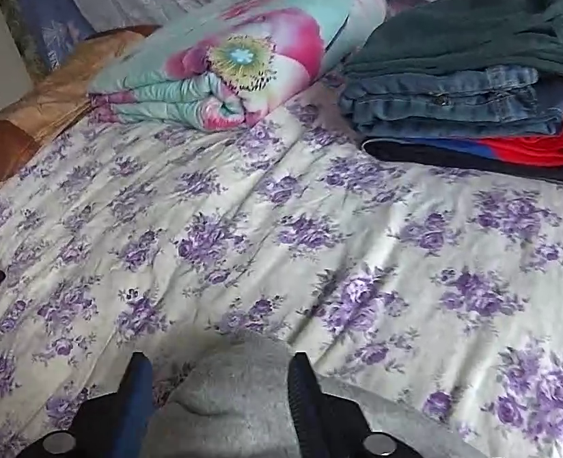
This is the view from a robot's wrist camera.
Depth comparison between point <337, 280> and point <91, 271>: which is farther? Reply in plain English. Probably point <91, 271>.
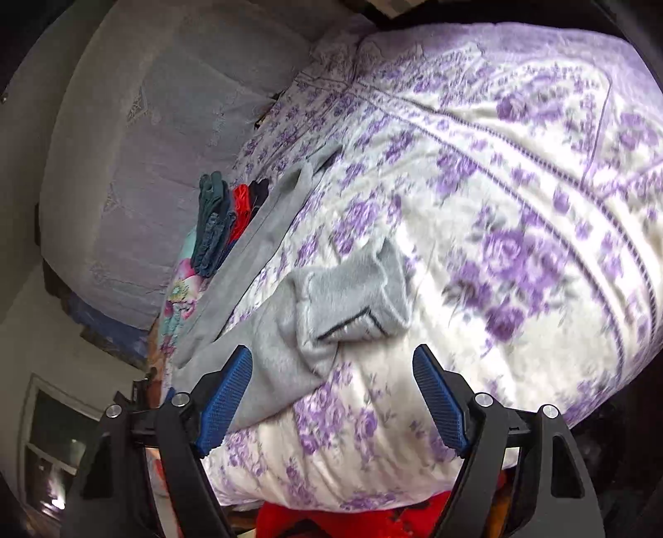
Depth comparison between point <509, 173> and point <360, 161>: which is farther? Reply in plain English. Probably point <360, 161>.
